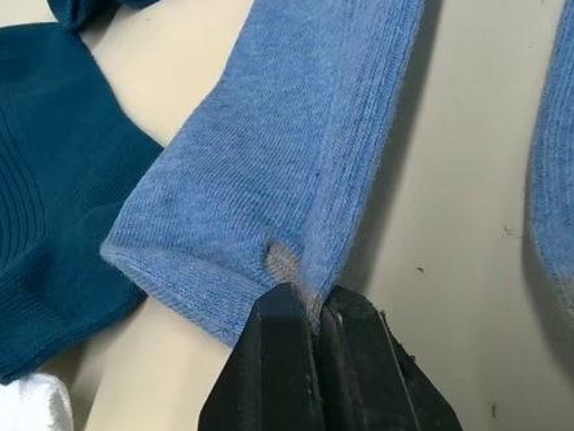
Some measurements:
<question>the spot at x=529, y=192 vs the spot at x=220, y=66, which is further away</question>
<answer>spot at x=220, y=66</answer>
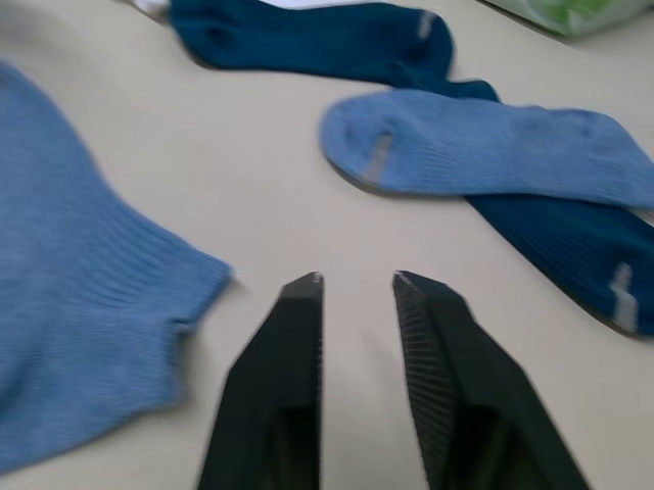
<question>the spot at x=219, y=51 vs the spot at x=159, y=247, which is further away</question>
<answer>spot at x=219, y=51</answer>
